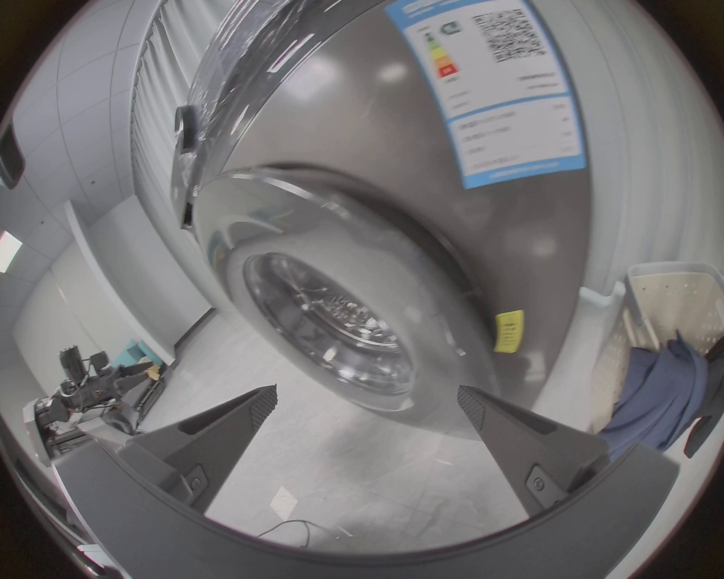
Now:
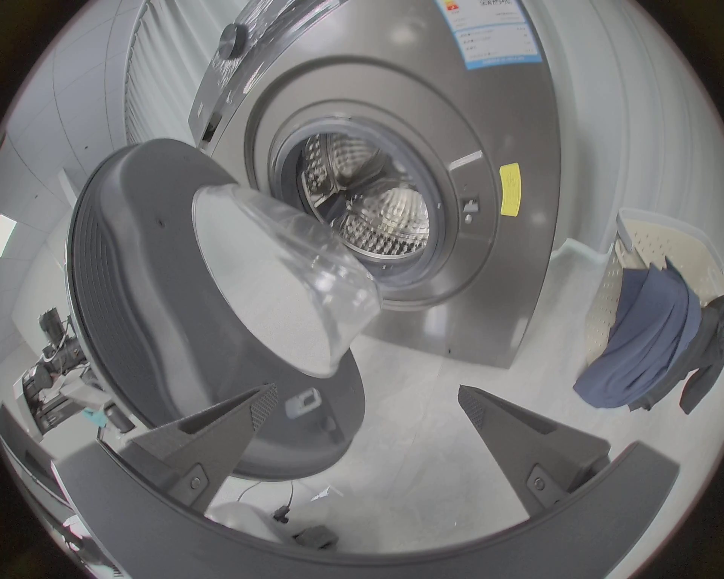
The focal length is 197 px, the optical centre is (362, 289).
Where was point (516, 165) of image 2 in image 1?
[518, 312]
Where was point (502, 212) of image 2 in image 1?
[497, 350]
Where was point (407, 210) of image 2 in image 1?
hidden
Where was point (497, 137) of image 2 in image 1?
[497, 282]
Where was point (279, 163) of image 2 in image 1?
[254, 269]
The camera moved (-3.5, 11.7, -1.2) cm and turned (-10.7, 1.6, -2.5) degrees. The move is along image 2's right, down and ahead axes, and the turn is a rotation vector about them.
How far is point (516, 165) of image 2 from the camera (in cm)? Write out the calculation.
Same point in image 1: (518, 312)
Lens distortion: too large to triangulate
Depth by eye ≈ 13.8 cm
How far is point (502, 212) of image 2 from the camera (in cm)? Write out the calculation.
Same point in image 1: (497, 350)
Lens distortion: too large to triangulate
Depth by eye ≈ 18.1 cm
